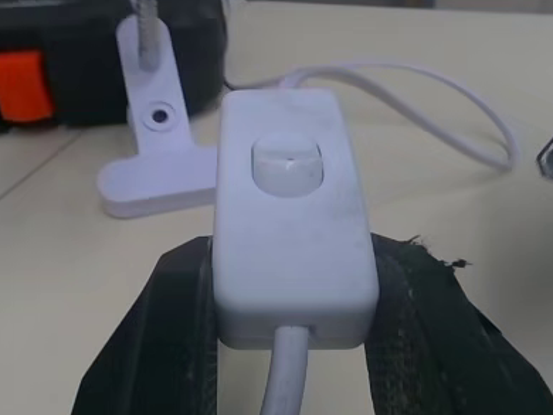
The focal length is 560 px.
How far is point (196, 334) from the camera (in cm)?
6.8
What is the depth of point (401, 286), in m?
0.07
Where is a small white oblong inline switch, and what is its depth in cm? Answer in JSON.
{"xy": [288, 170], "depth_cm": 9.1}
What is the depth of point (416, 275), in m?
0.07
